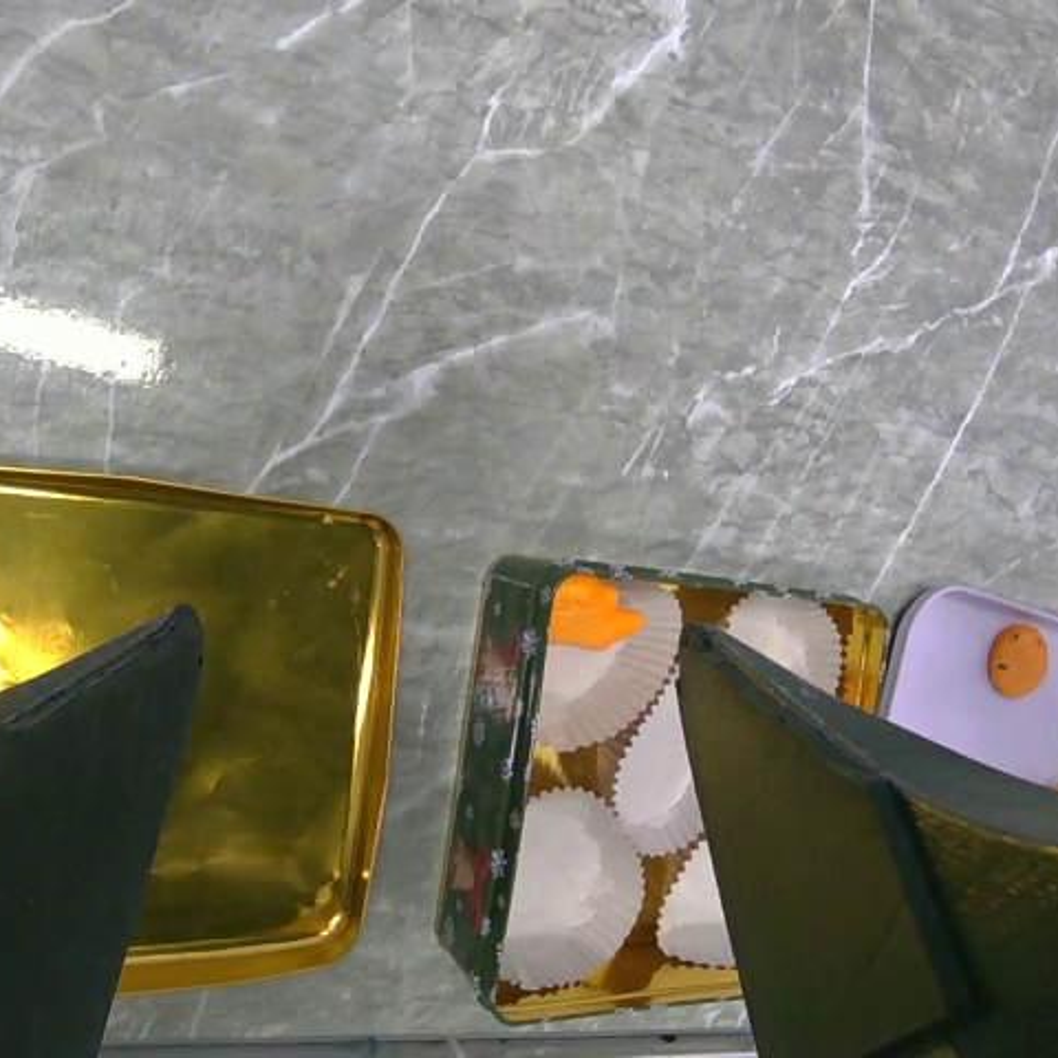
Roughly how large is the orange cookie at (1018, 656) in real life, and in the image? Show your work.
Physical span ≈ 4.1 cm
Edges: (1018, 624), (1018, 697)
Apparent span = 697 - 624 = 73 px
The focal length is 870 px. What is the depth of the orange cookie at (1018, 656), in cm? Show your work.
Distance from the camera = focal length × physical span / apparent span = 870 × 4.1 / 73 = 48.9 cm
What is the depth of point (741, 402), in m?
0.40
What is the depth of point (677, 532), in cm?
39.1
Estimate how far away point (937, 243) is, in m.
0.44
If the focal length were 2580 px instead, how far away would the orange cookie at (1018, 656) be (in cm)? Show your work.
Distance from the camera = focal length × physical span / apparent span = 2580 × 4.1 / 73 = 144.9 cm
